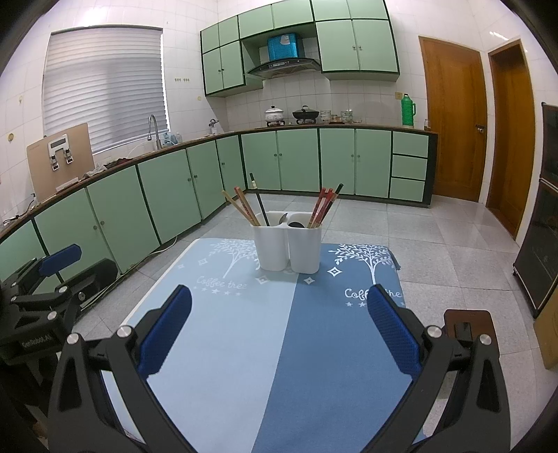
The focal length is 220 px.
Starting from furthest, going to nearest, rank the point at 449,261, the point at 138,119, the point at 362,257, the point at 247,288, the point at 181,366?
1. the point at 138,119
2. the point at 449,261
3. the point at 362,257
4. the point at 247,288
5. the point at 181,366

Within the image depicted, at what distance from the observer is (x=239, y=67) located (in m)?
1.972

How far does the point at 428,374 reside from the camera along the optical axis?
1.80 inches

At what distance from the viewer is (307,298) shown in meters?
0.411

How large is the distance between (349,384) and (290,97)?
2833 mm

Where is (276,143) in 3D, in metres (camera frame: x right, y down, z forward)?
(-0.033, -0.915, 2.200)

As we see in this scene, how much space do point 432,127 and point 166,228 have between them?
9.718 feet

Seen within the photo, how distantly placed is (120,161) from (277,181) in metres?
1.686

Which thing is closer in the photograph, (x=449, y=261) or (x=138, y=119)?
(x=449, y=261)

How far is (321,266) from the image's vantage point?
495mm

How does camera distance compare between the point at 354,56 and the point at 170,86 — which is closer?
the point at 354,56

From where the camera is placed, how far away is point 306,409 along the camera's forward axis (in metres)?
0.214

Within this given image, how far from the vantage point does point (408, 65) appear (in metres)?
1.560

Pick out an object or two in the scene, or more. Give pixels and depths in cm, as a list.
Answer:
- mat (279, 348): 31.4 cm

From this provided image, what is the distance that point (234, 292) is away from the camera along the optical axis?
1.456 ft

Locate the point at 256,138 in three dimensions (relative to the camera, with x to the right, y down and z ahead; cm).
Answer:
(-26.2, -100.9, 225.8)

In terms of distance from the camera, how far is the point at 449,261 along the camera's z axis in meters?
1.108

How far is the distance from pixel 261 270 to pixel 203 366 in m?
0.268
